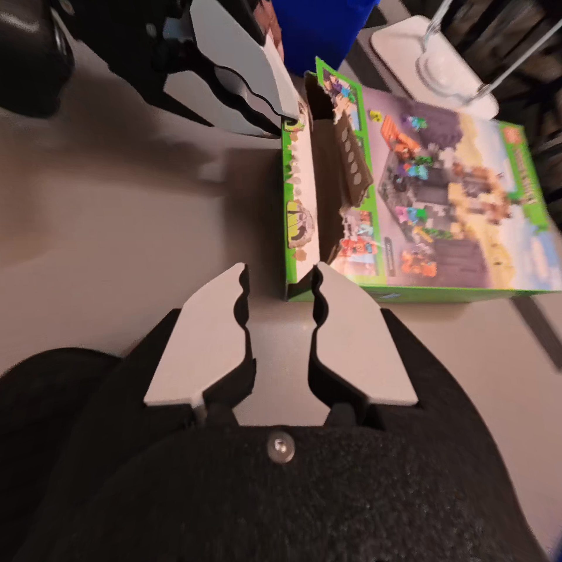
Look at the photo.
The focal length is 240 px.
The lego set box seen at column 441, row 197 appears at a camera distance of 21.4 centimeters.
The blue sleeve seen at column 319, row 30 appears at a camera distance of 26.8 centimeters.
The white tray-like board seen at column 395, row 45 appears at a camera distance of 38.6 centimeters.
